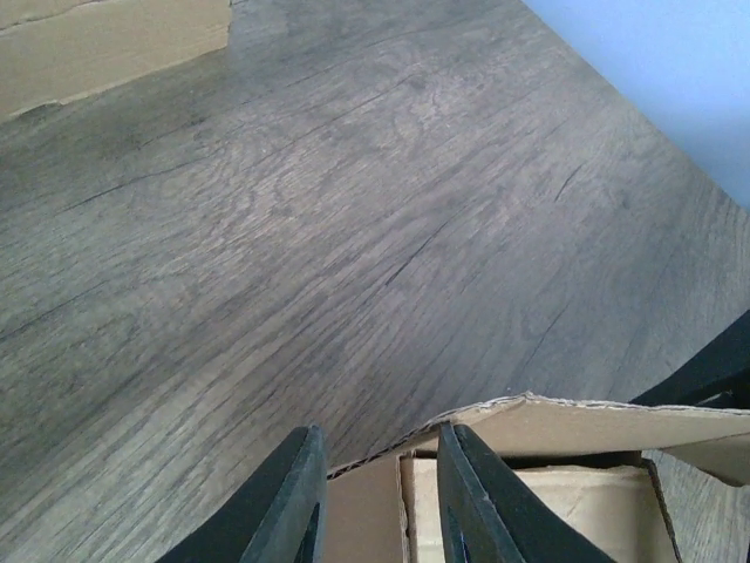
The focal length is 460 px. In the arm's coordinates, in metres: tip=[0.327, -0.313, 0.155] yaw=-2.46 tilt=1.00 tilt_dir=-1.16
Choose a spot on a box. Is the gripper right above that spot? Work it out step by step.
Box: at (394, 497)
Where the gripper would land: (266, 502)
Offset right in the picture: about 0.020 m
Offset up in the picture: about -0.005 m
Picture right, in the arm's axes = (cos(yaw), sin(yaw)) = (cos(-2.46), sin(-2.46)) = (-0.777, -0.630)
Picture up, in the arm's axes = (-sin(yaw), cos(yaw)) = (0.630, -0.777)
Move = offset right * picture right + offset up * picture up = 0.020 * (-0.777, -0.630) + (-0.005) * (0.630, -0.777) = (-0.019, -0.009) m
Goal = tip + move = (0.327, -0.313) + (-0.019, -0.009) = (0.308, -0.322) m
Distance to move = sqrt((-0.019)^2 + (-0.009)^2) = 0.021 m
Lined up (within 0.02 m)? 0.021 >= 0.02, so no
